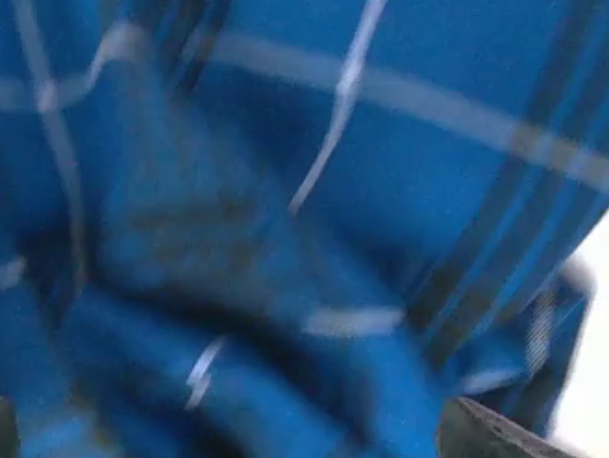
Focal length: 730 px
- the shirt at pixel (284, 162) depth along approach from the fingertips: 84 mm
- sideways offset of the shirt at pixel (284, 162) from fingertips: right by 17 mm
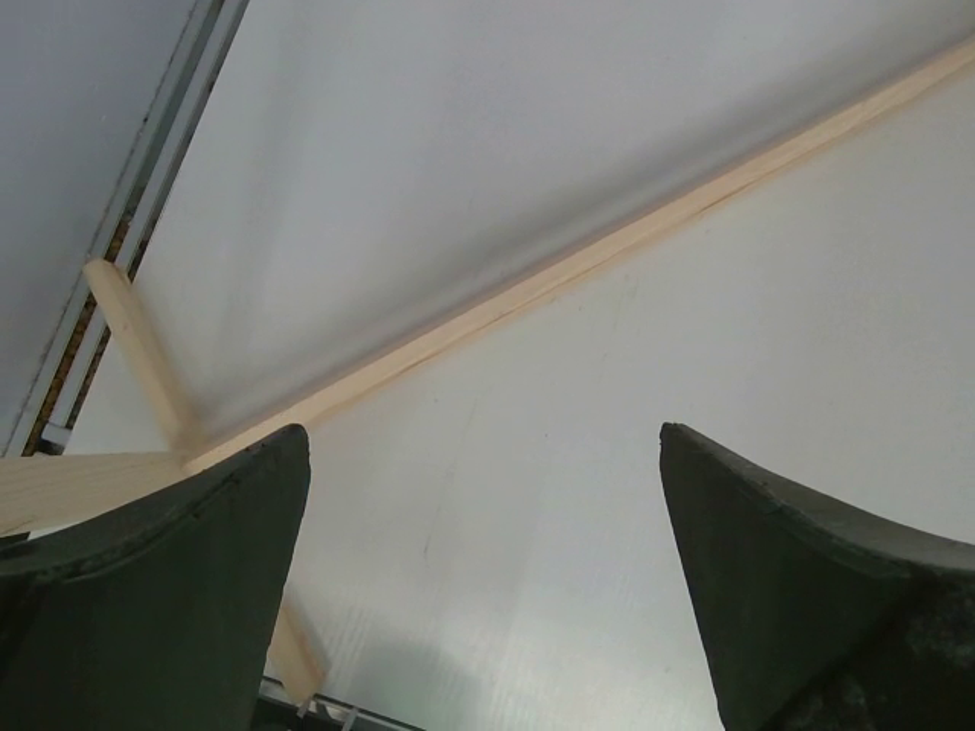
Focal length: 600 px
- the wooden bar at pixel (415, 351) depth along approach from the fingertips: 136 mm
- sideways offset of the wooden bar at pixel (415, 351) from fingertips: left by 40 mm
